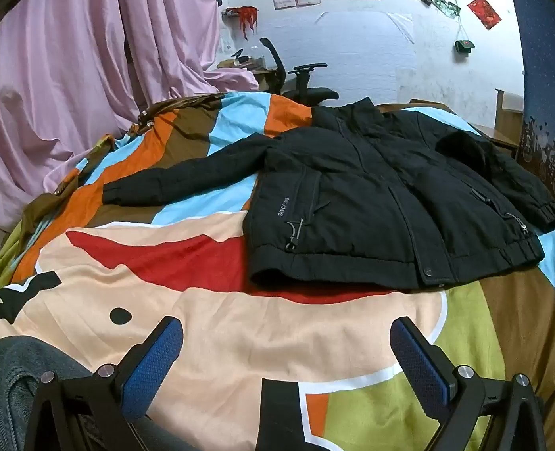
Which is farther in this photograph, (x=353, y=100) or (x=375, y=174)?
(x=353, y=100)

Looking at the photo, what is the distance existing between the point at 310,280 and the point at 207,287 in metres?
0.145

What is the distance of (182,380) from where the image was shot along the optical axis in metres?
0.206

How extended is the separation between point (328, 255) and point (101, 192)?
2.000 feet

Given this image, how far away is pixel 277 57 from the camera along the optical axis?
1.506 meters

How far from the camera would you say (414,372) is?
0.241 ft

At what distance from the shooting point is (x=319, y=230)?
0.337 meters

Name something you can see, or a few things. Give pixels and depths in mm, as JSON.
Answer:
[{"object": "black padded jacket", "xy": [366, 202], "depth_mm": 377}, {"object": "colourful bedspread", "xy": [243, 346], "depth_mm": 249}]

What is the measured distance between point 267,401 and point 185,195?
0.487m

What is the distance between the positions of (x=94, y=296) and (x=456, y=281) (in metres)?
0.546

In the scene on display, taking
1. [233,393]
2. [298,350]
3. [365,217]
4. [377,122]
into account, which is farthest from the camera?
[377,122]

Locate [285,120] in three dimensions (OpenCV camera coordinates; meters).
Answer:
(0.029, -0.406, 0.871)

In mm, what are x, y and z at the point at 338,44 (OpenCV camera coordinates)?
(531, -1699, 1719)

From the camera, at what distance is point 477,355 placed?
19.3 cm

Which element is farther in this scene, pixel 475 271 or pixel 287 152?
pixel 287 152

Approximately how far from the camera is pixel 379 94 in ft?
6.309

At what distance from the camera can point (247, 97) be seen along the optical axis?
2.969ft

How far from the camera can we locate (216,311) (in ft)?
0.943
